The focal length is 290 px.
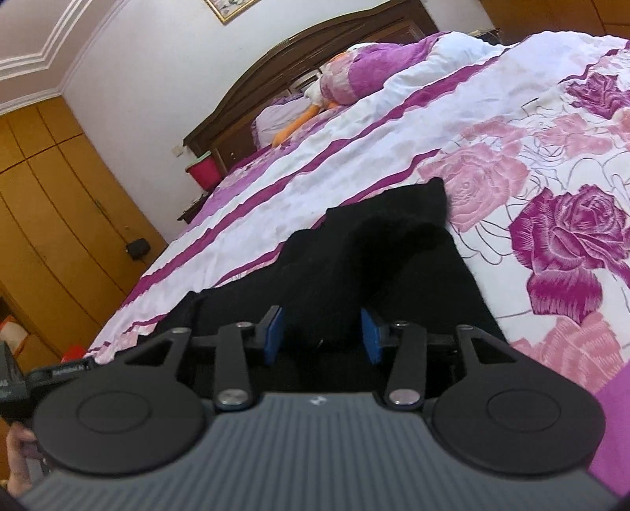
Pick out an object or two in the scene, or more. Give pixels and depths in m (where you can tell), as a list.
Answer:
- red bin (205, 173): 2.070 m
- dark wooden headboard (315, 71)

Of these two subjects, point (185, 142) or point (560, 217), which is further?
point (185, 142)

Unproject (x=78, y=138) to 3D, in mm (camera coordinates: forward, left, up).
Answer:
(2023, 2367, 1014)

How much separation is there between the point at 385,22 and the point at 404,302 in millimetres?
2149

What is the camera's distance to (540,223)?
5.47 inches

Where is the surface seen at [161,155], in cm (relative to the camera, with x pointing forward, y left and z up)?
(224.8, 138.3, 75.9)

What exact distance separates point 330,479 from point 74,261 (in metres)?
2.50

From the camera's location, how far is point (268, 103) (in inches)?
75.42

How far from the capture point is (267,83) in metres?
1.87

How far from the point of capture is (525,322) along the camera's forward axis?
0.11 m

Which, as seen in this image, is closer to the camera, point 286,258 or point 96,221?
point 286,258

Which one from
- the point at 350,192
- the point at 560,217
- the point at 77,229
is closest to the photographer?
the point at 560,217

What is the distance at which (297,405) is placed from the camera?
54 mm

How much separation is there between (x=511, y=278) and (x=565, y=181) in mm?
92

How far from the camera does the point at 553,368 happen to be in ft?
0.27

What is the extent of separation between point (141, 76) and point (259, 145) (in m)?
1.33

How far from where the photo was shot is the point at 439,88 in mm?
476

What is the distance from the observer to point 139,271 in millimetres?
2248
